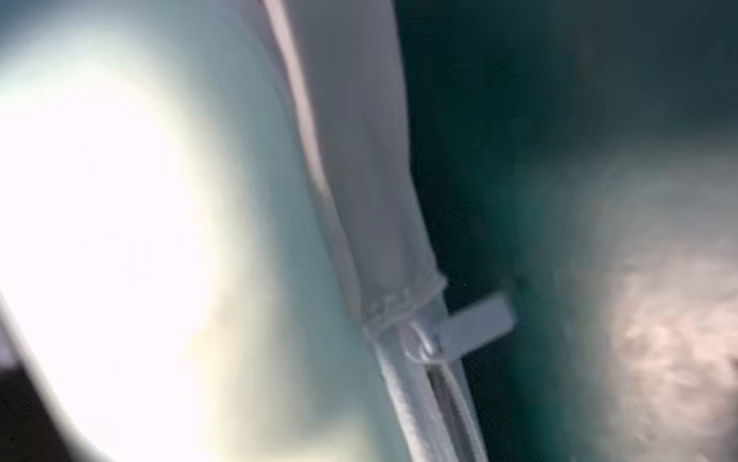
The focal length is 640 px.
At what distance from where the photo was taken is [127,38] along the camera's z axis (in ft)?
0.291

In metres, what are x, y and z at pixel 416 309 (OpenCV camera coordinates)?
(0.007, 0.012, 0.100)

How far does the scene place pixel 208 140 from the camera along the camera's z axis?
8.9 cm

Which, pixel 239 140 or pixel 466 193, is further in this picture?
pixel 466 193

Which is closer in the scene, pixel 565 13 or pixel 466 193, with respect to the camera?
pixel 565 13

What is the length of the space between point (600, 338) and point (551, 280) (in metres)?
0.012

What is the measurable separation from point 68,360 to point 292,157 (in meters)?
0.054

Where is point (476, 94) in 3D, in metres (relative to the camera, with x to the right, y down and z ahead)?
(0.017, -0.020, 0.112)

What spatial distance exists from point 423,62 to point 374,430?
2.35 inches

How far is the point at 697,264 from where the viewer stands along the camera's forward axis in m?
0.096

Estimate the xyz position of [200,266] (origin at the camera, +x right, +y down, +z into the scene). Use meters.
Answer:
(-0.025, 0.005, 0.092)

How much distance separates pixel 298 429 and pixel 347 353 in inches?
0.53

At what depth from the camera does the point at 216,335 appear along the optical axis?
0.094 m

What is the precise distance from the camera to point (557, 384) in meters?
0.118

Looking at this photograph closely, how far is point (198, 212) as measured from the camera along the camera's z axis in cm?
9.1

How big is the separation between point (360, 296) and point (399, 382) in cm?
1.4

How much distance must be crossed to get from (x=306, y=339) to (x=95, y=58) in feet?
0.157

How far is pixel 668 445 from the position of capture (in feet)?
0.349

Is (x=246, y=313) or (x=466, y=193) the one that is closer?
(x=246, y=313)

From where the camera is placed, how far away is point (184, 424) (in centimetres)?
10.0

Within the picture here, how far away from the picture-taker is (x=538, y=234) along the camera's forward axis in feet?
0.366
